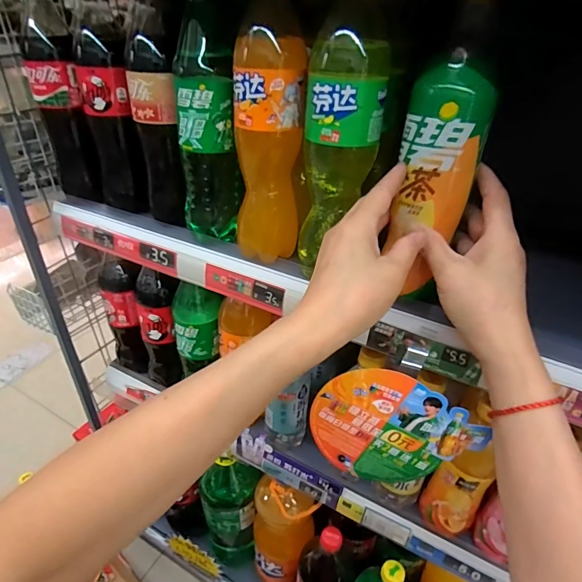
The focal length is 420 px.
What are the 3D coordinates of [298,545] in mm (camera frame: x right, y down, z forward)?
(13, 431, 677)

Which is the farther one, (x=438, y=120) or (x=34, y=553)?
(x=438, y=120)

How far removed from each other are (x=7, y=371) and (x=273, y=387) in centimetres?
139.9

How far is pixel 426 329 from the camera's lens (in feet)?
1.13

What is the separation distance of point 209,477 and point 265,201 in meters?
0.49

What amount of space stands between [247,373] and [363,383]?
11.6 centimetres

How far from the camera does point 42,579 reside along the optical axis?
19.5 cm

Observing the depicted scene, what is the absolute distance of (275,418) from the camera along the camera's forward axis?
560 millimetres

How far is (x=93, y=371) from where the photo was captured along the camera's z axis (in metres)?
0.73

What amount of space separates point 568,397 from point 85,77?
0.55 m

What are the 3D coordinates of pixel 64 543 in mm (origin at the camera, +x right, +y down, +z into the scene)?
(-113, 126, 198)

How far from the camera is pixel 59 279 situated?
656 mm

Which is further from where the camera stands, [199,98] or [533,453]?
[199,98]

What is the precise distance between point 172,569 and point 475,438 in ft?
2.82

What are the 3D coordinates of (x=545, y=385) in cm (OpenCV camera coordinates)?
(16.6, 6.2, 27.3)

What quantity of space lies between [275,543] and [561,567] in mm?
557

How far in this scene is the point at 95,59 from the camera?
18.20 inches

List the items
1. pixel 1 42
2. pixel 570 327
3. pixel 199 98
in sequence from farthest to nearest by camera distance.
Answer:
pixel 570 327 → pixel 1 42 → pixel 199 98

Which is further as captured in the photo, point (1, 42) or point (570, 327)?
point (570, 327)

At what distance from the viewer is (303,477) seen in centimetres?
57.1

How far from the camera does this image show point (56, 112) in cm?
51.4

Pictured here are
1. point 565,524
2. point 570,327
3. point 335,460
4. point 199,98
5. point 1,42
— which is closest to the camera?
point 565,524

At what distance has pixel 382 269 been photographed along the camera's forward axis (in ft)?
0.91
